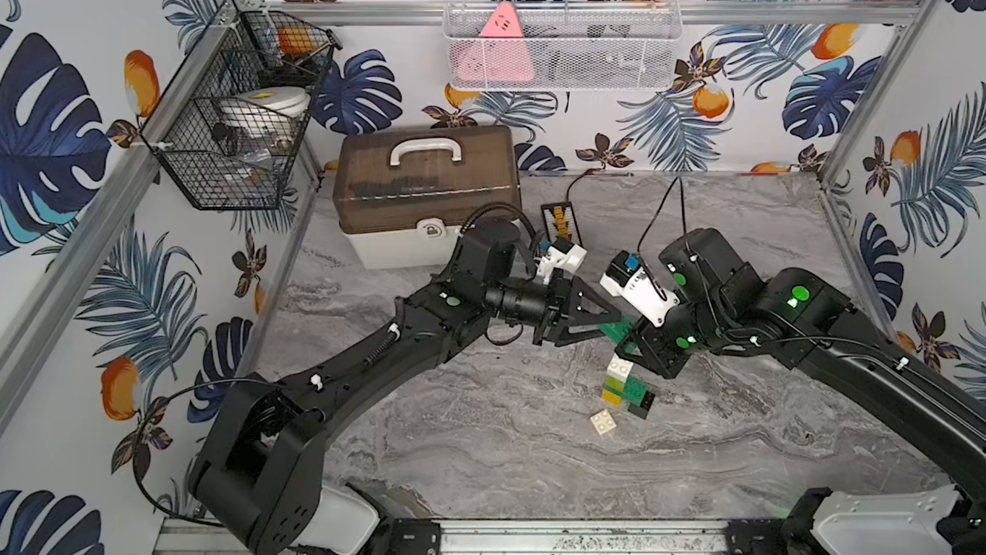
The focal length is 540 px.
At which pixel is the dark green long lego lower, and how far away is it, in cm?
(617, 331), 69.4 cm
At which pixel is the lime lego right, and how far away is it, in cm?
(635, 389), 85.8 cm
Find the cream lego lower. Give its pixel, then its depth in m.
(603, 422), 0.860 m
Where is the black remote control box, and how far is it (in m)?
(560, 220), 1.125 m
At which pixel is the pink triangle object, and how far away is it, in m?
(500, 48), 0.934 m
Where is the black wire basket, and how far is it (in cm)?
(233, 123), 82.0 cm
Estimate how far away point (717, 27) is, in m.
0.988
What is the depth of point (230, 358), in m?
0.963
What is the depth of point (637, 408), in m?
0.864
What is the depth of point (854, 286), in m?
1.073
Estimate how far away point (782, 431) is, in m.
0.872
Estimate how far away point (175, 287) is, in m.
0.817
